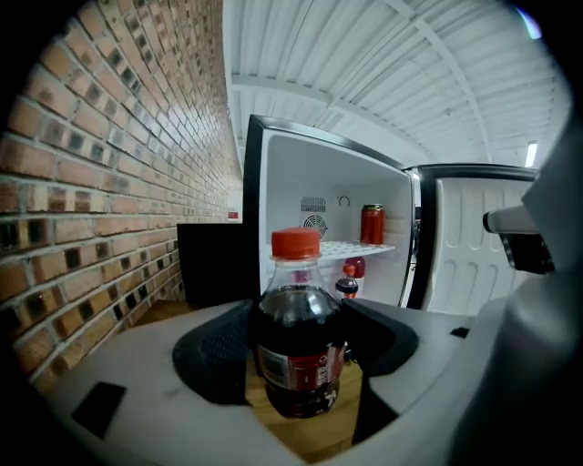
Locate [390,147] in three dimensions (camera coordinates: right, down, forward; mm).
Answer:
(2050, -1788, 2301)

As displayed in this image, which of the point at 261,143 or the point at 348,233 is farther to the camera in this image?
the point at 348,233

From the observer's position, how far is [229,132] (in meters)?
1.455

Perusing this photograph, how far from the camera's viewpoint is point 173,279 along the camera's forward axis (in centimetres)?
53.0

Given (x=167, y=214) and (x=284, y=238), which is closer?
(x=284, y=238)

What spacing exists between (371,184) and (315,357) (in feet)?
1.439

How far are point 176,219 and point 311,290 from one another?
80.4 centimetres

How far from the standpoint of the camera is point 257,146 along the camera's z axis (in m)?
0.161

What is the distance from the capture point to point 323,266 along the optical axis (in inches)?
17.87

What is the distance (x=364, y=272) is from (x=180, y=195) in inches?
37.13

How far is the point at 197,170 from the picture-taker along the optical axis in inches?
30.77

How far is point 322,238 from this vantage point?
1.424ft

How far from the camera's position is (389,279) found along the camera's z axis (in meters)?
0.347

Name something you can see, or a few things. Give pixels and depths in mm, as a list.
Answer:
- cola bottle (298, 319): 83 mm

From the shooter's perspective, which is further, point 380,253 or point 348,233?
point 348,233

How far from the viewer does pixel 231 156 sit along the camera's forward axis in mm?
1872

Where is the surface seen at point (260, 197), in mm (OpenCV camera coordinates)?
(-42, -43, 171)

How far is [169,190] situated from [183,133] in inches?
12.68
